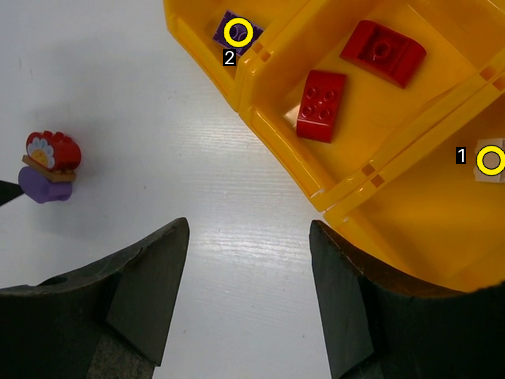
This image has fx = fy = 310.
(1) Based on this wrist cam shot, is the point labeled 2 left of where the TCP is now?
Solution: Yes.
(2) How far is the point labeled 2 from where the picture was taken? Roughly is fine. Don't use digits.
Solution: Twenty-nine centimetres.
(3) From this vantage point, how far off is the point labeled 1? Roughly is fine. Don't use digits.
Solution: Twenty-two centimetres.
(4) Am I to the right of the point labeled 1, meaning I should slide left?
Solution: No.
